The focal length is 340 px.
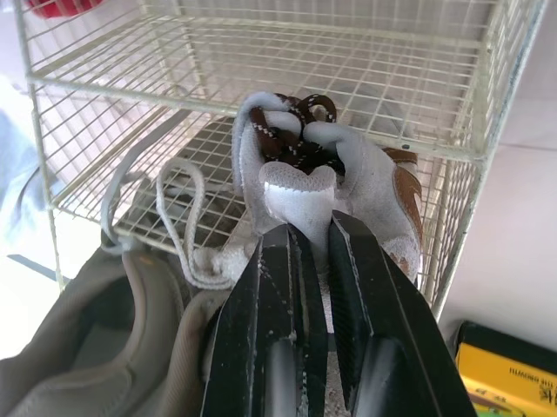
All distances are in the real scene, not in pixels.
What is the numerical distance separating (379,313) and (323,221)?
0.102ft

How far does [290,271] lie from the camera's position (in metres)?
0.070

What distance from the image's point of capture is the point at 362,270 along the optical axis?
6.8 cm

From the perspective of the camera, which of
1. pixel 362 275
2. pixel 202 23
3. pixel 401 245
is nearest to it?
pixel 362 275

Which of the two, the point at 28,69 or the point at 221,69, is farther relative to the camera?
the point at 221,69

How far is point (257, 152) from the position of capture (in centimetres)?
11.3

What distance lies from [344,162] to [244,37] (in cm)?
22.2

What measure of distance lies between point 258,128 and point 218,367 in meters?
0.076

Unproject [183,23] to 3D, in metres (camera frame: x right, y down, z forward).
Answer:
(-0.085, -0.158, 0.298)

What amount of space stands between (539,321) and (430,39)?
1.162ft

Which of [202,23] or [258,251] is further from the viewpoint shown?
[202,23]

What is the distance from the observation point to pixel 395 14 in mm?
230

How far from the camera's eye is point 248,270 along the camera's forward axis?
71 mm

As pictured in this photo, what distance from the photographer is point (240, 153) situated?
4.59 inches

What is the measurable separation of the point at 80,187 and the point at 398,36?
24.0 cm

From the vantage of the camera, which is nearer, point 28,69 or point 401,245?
point 401,245

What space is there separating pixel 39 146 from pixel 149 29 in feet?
0.525

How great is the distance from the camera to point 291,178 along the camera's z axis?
0.087 m

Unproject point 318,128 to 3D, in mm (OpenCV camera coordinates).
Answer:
(13, -26, 117)

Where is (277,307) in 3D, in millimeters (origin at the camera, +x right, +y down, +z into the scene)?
(-1, 18, 62)

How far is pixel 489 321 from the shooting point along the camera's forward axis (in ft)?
1.412

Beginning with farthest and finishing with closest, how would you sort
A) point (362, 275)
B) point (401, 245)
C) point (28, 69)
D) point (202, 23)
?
point (202, 23), point (28, 69), point (401, 245), point (362, 275)

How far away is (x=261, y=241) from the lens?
3.08 inches
